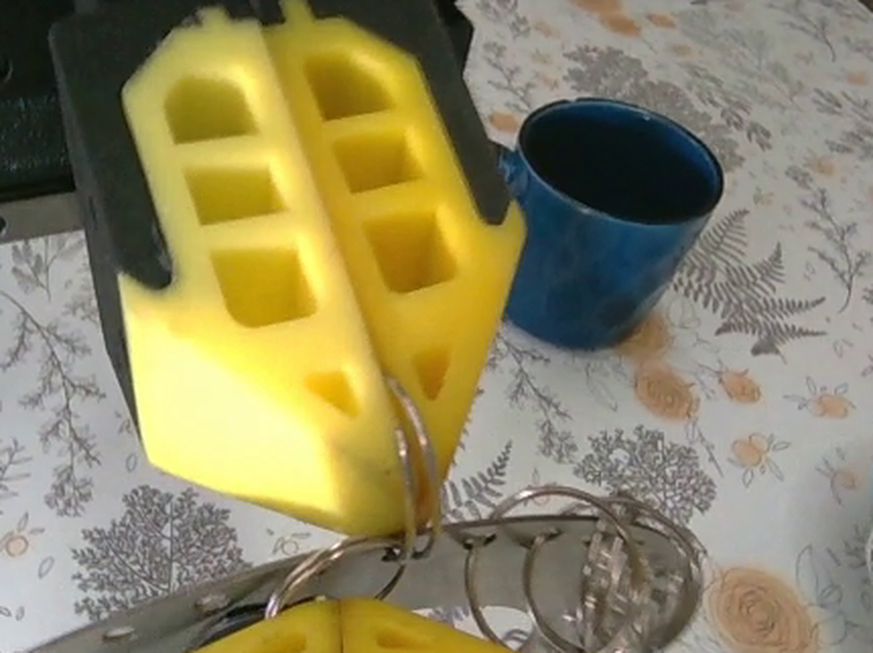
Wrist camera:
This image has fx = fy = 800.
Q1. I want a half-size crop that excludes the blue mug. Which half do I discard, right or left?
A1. Right

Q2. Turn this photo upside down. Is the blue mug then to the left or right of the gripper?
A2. Left

